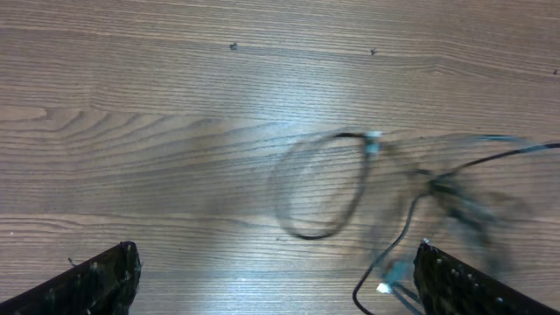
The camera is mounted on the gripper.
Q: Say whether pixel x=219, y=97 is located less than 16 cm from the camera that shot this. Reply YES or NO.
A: NO
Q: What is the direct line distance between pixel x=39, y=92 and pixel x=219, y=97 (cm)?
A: about 20.2 cm
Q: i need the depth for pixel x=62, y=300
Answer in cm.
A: about 6.3 cm
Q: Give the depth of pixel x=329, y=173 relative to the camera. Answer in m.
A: about 0.373 m
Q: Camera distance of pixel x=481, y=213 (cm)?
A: about 40.7 cm
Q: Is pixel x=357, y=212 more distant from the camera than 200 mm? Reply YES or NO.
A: YES
